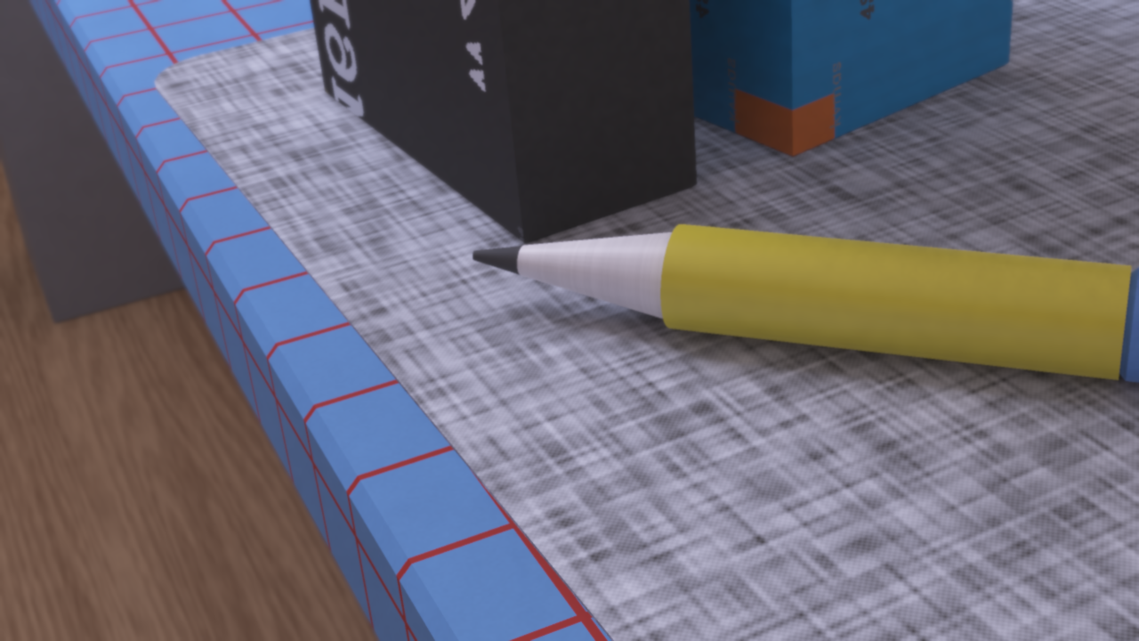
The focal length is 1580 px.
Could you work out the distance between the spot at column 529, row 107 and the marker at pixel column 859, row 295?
7.0 cm

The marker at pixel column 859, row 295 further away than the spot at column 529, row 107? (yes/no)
no

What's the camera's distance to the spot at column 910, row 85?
31.8 cm

